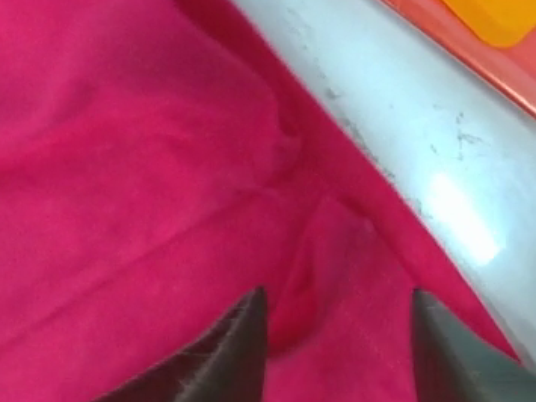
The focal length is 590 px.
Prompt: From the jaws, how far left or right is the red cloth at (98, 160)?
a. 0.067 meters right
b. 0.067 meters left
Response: b

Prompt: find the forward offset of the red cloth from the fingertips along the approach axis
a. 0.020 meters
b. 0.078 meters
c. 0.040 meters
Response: c

